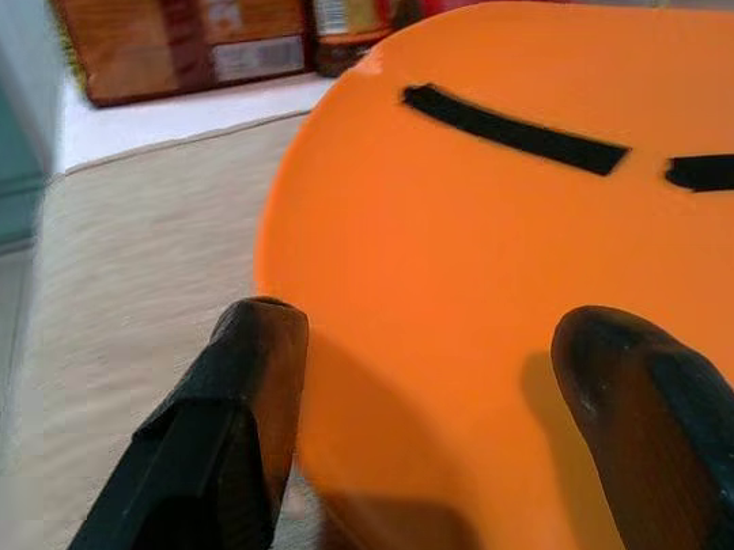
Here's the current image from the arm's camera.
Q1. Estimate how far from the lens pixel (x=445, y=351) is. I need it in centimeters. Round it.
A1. Roughly 11 centimeters

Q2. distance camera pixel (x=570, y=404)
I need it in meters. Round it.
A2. Roughly 0.09 meters

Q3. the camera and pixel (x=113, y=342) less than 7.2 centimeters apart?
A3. No

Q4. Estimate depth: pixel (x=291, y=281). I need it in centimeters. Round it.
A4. Roughly 14 centimeters

